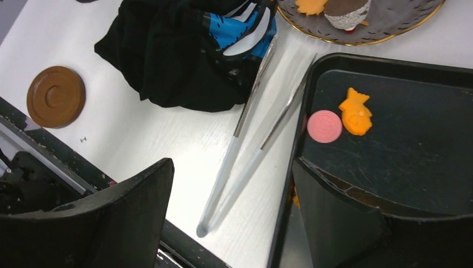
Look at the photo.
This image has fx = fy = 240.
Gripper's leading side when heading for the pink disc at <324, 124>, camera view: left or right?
right
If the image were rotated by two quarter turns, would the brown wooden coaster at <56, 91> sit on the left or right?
right
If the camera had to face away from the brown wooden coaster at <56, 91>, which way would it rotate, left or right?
right
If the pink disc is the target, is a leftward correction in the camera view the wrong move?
yes
